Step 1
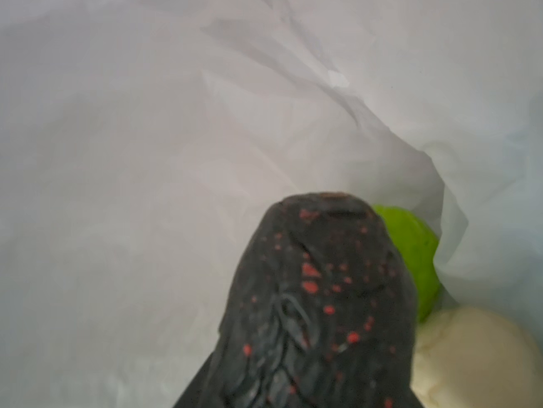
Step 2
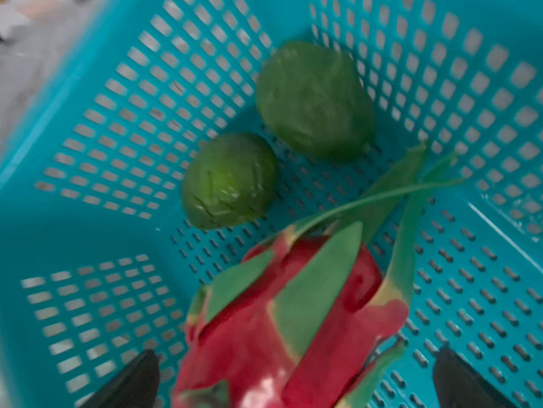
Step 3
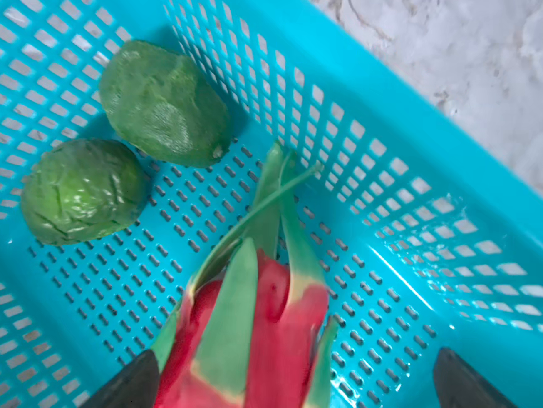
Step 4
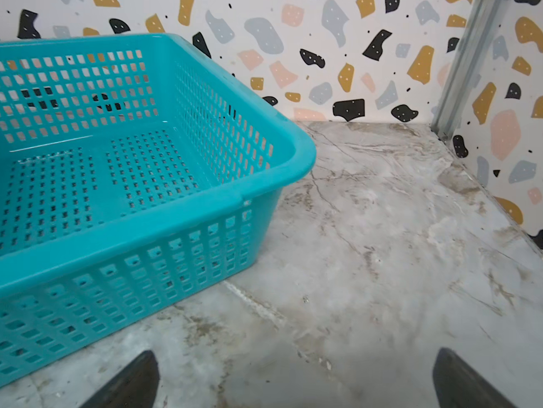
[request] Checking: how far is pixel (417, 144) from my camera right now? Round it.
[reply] around 15 inches
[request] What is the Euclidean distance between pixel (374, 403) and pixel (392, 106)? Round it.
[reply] around 17 inches
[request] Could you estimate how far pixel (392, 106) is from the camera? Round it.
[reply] around 18 inches
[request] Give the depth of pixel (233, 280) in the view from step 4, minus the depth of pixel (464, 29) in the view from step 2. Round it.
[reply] 5 inches
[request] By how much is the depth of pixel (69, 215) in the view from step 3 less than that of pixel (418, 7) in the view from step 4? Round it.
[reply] 8 inches
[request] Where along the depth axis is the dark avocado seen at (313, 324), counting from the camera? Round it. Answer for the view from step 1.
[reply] around 2 inches
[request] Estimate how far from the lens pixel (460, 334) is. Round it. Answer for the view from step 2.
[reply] around 6 inches
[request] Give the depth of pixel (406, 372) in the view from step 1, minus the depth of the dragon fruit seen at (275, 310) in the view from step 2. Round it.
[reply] -2 inches
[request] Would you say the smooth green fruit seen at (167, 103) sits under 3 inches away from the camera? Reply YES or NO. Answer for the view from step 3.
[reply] NO
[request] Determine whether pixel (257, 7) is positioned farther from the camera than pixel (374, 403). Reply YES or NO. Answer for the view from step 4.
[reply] YES
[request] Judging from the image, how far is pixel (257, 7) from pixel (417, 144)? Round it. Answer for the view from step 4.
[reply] around 11 inches
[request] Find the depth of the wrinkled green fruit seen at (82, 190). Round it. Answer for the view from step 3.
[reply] around 7 inches
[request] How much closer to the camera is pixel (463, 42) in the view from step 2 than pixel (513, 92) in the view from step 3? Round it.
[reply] 3 inches
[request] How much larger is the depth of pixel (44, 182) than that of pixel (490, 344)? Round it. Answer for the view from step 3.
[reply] around 1 inch
